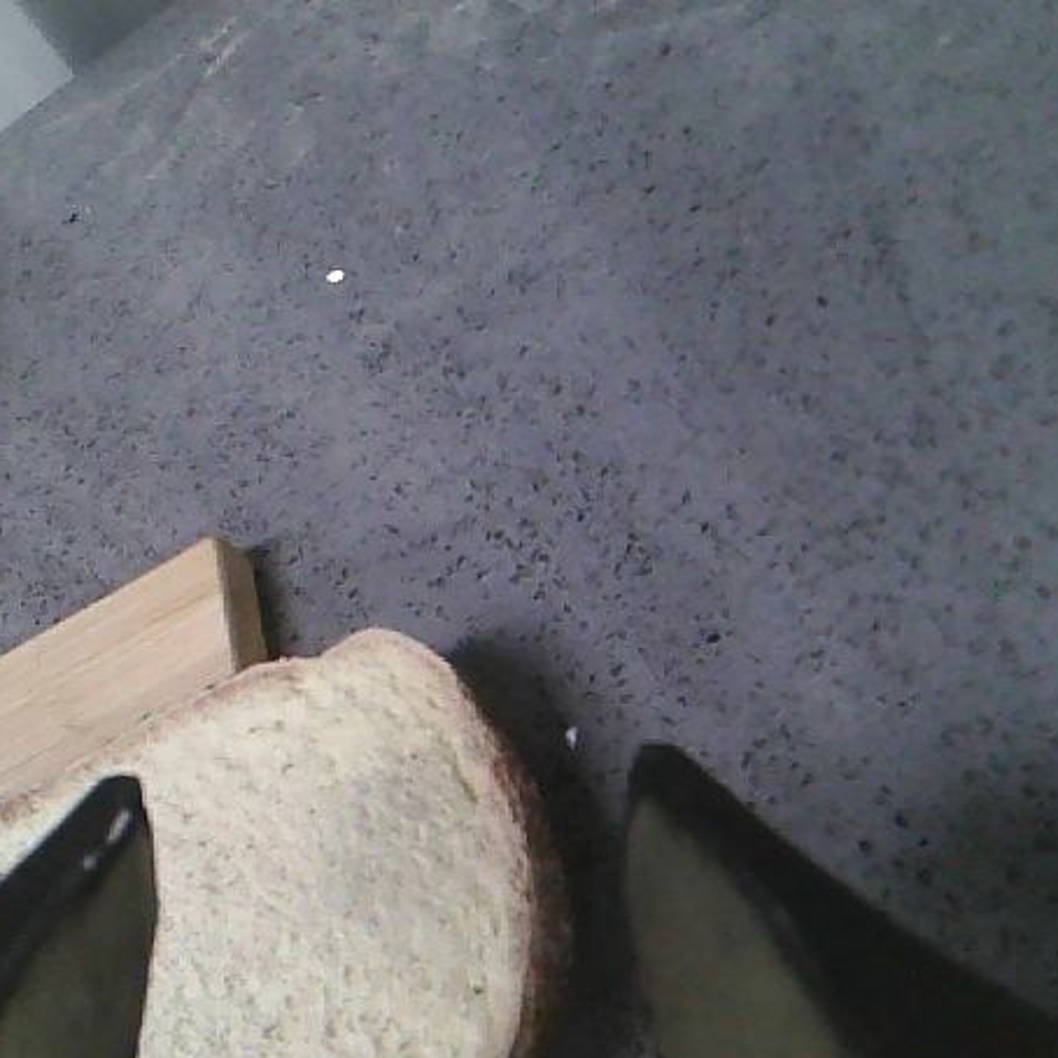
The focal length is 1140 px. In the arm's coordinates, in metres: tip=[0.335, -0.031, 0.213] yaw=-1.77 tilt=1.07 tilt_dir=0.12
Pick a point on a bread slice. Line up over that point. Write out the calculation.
Bread slice: at (364, 930)
Where the gripper would land: (733, 1048)
Gap right in the image ≈ -0.052 m
Gap up in the image ≈ 0.019 m
Image right, in the arm's axes = (cos(yaw), sin(yaw)) = (cos(-1.77), sin(-1.77)) = (-0.198, -0.980)
Image up, in the arm's axes = (-sin(yaw), cos(yaw)) = (0.980, -0.198)
Move = gap right · image right + gap up · image up = -0.052 · (-0.198, -0.980) + 0.019 · (0.980, -0.198) = (0.029, 0.047) m
New position = tip + move = (0.335, -0.031) + (0.029, 0.047) = (0.364, 0.016) m
Length of the move = √(0.029² + 0.047²) = 0.055 m
Lined up before moving (within 0.02 m)? 0.055 ≥ 0.02, so no
